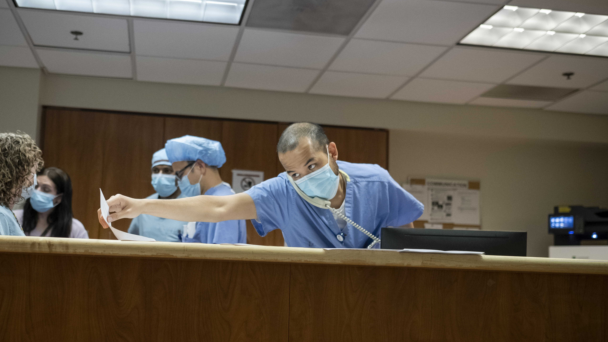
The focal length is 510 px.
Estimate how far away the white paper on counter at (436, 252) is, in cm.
135.2
